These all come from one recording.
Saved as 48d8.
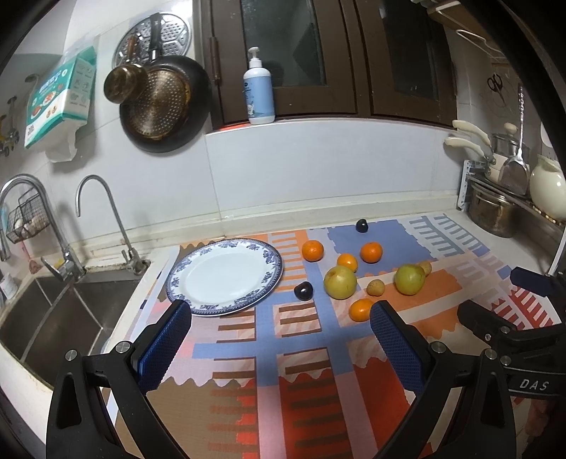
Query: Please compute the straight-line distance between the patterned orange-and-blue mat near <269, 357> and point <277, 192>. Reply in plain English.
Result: Straight line: 356 mm.
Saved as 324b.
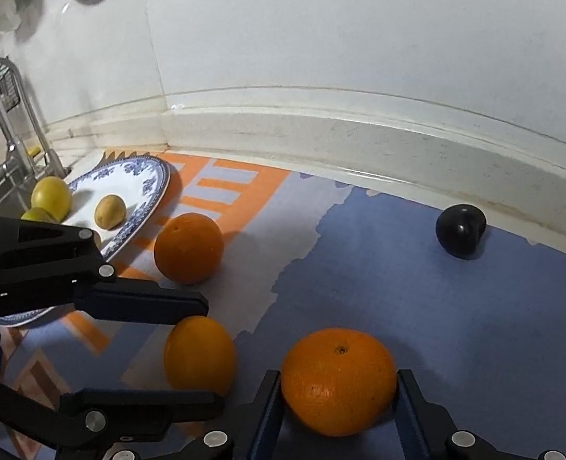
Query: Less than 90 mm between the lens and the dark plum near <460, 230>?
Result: Nope.
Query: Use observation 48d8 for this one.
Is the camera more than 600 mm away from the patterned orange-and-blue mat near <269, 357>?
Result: Nope.
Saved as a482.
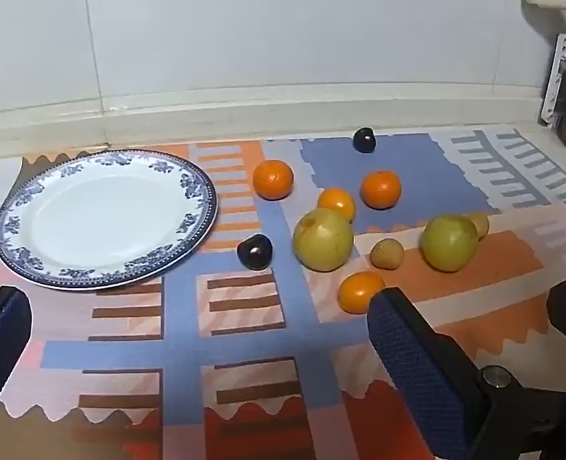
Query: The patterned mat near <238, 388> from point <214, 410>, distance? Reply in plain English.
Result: I'd say 22 mm.
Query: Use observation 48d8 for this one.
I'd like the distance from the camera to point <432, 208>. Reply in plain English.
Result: Maybe 520 mm.
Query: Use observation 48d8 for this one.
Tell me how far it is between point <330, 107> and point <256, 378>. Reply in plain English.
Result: That's roughly 564 mm.
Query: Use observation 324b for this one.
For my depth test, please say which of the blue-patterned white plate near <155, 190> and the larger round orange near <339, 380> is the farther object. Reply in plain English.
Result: The blue-patterned white plate, I'd say.
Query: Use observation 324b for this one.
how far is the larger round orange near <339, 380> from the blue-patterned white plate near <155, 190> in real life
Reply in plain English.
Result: 220 mm or so.
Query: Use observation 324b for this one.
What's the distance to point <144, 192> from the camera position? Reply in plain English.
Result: Somewhere near 257 mm.
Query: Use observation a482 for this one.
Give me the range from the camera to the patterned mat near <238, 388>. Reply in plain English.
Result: About 245 mm from the camera.
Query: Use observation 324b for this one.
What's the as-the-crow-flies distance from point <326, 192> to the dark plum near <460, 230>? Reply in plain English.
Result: That's roughly 96 mm.
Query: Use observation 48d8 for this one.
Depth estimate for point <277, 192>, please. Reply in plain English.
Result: Depth: 489 mm.
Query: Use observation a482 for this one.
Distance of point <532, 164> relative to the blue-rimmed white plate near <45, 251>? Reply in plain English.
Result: About 597 mm.
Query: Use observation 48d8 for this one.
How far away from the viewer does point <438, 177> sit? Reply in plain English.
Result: 492 mm or so.
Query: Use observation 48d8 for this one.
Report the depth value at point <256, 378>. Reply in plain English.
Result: Depth: 209 mm.
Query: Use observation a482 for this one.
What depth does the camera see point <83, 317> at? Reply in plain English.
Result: About 273 mm.
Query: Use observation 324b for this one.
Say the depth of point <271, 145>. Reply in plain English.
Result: Around 276 mm.
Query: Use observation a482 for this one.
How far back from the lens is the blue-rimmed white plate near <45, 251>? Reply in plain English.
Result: 314 mm or so.
